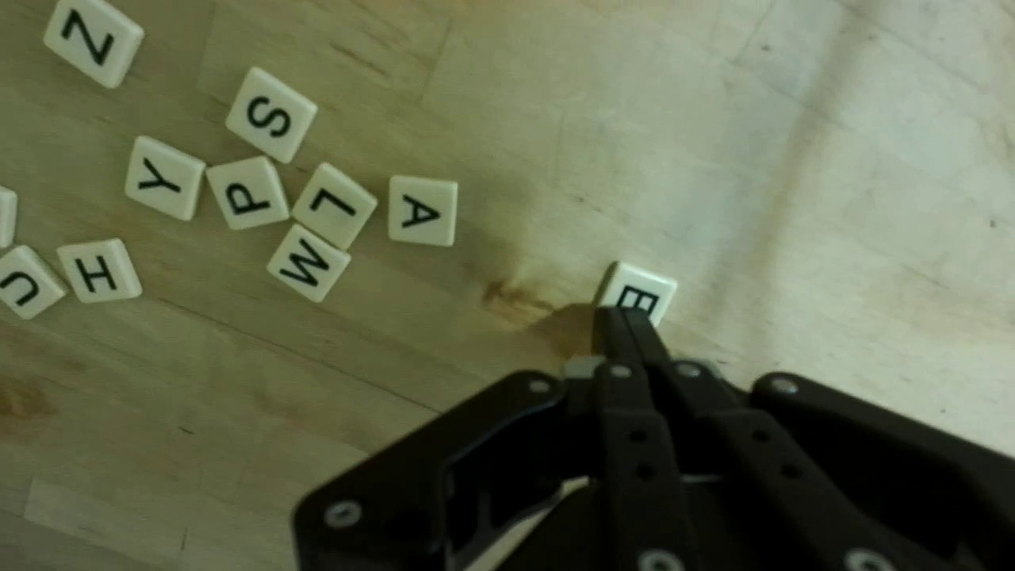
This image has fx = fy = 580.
The physical width of the tile located at (244, 181) comes out to 0.8 inches.
Going straight from the block located at (273, 112) to the tile located at (244, 181) covers 0.9 inches.
Seen from the camera, the tile located at (244, 181) lies at a depth of 6.4 inches.
